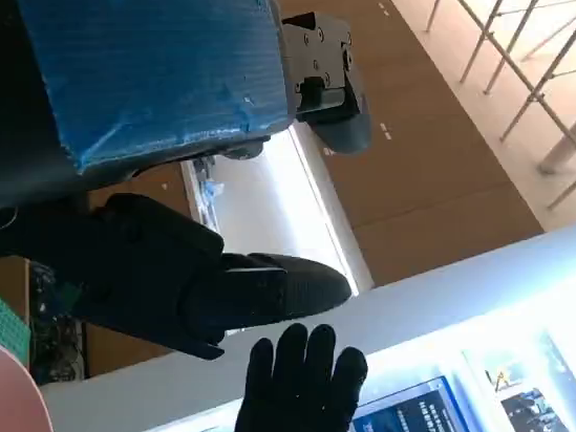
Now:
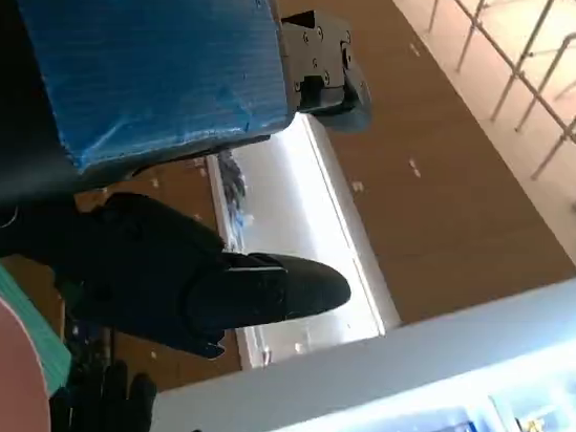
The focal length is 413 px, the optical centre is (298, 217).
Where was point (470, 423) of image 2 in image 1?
[442, 377]
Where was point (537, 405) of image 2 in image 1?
[506, 357]
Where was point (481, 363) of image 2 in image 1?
[453, 320]
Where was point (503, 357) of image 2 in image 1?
[474, 313]
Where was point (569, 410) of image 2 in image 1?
[534, 361]
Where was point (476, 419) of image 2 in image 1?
[448, 374]
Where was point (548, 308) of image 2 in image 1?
[517, 264]
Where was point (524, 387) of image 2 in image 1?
[493, 341]
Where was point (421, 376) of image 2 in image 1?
[395, 336]
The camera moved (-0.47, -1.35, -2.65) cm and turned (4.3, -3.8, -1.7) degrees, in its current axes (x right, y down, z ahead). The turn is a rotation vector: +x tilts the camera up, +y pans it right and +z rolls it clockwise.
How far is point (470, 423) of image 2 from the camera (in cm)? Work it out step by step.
In image 1: (442, 377)
Lens distortion: small
Corrected for the turn = (442, 377) rotated by (-4.3, 3.8, 1.7) degrees = (473, 424)
Disparity in x = 473 - 470 = 3 px, too small to triangulate
Depth by eye ≈ 101.4 cm
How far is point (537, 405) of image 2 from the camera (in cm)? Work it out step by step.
In image 1: (506, 357)
Lens distortion: small
Corrected for the turn = (506, 357) rotated by (-4.3, 3.8, 1.7) degrees = (544, 406)
Disparity in x = 544 - 537 = 7 px, too small to triangulate
Depth by eye ≈ 103.1 cm
